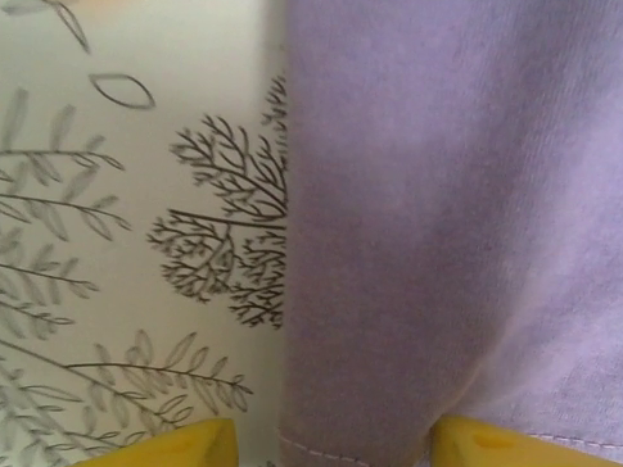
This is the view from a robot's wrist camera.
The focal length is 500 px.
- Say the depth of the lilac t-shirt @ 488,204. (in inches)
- About 3.4 inches
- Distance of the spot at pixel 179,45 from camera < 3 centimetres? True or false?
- False
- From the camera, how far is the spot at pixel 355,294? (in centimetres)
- About 8.9 centimetres
